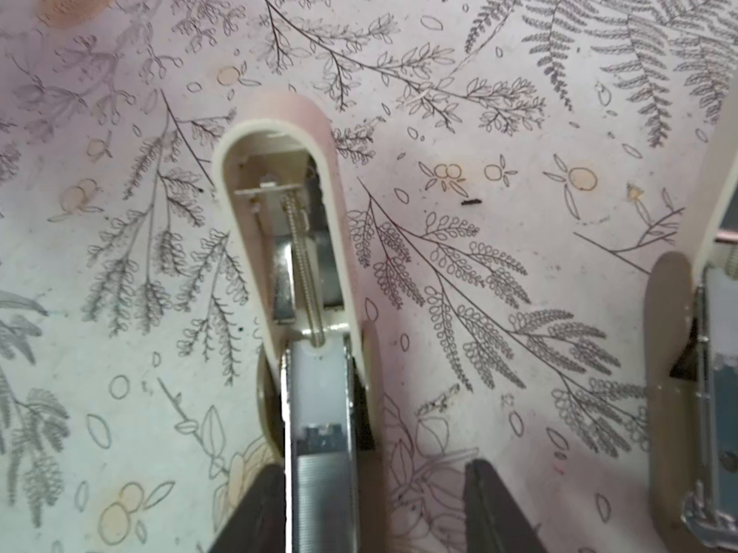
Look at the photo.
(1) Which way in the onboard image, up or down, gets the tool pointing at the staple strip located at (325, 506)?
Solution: Down.
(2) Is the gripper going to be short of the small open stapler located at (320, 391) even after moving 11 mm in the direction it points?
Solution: Yep.
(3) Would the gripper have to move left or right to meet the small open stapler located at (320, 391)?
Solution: Left.
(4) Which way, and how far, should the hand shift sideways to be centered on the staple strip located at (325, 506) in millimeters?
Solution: Left: 10 mm.
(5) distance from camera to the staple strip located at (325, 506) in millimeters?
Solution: 108 mm.
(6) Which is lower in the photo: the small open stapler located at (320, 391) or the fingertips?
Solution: The fingertips.
